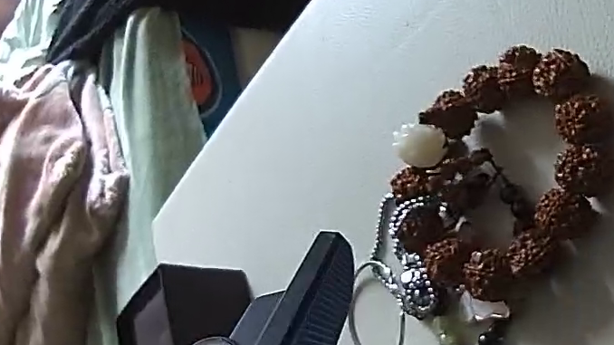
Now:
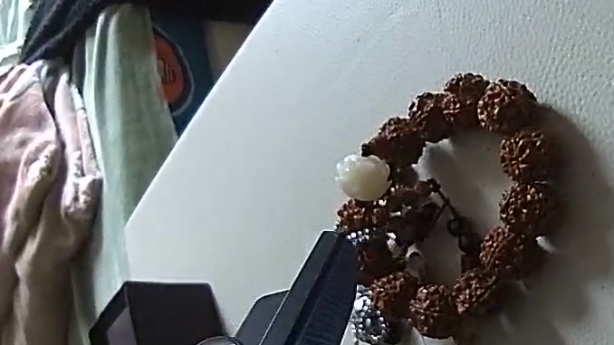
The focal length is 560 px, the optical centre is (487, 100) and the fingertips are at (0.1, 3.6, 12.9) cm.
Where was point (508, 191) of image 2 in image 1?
[564, 152]
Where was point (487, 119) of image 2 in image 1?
[543, 86]
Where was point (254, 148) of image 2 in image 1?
[296, 133]
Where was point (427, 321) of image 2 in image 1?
[482, 282]
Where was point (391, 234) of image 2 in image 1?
[443, 202]
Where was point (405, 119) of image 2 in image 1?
[459, 91]
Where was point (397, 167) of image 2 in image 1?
[450, 138]
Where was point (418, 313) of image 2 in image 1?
[473, 275]
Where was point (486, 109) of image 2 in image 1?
[542, 76]
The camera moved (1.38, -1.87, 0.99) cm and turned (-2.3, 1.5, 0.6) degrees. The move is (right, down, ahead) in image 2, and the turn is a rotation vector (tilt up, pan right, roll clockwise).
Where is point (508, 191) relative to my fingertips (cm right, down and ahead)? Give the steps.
In image 1: (564, 152)
Lens distortion: small
With the camera's turn undone = (564, 152) rotated by (2.3, -1.5, -0.6) degrees = (549, 129)
Parallax in y = 129 − 191 = -62 px
Pixels from centre = 129 − 100 = 29 px
Depth = (focal length × move down − pixels from centre × move ahead) ÷ parallax = (560 × (-1.87) − 29 × 0.99) ÷ (-62) = (-1047.2 − 28.71) ÷ (-62) = -1075.91 ÷ (-62) = 17.4 cm
Right of the camera = (x − centre x) × depth ÷ focal length = (508 − 487) × 17.4 ÷ 560 = 0.7 cm
Down from the camera = (y − centre y) × depth ÷ focal length = (191 − 100) × 17.4 ÷ 560 = 2.8 cm
From the fingertips = (right, down, depth) − fingertips = (0.7, 2.8, 17.4) − (0.1, 3.6, 12.9) = (0.6, -0.8, 4.5) cm
Would the fingertips close on that exact spot? no
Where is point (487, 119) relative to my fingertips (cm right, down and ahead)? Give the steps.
In image 1: (543, 86)
Lens distortion: small
With the camera's turn undone = (543, 86) rotated by (2.3, -1.5, -0.6) degrees = (528, 63)
Parallax in y = 63 − 119 = -56 px
Pixels from centre = 63 − 100 = -37 px
Depth = (focal length × move down − pixels from centre × move ahead) ÷ parallax = (560 × (-1.87) − (-37) × 0.99) ÷ (-56) = (-1047.2 − (-36.63)) ÷ (-56) = -1010.57 ÷ (-56) = 18.0 cm
Right of the camera = (x − centre x) × depth ÷ focal length = (487 − 487) × 18.0 ÷ 560 = 0.0 cm
Down from the camera = (y − centre y) × depth ÷ focal length = (119 − 100) × 18.0 ÷ 560 = 0.6 cm
From the fingertips = (right, down, depth) − fingertips = (0.0, 0.6, 18.0) − (0.1, 3.6, 12.9) = (-0.1, -3.0, 5.1) cm
Would the fingertips close on that exact spot? no
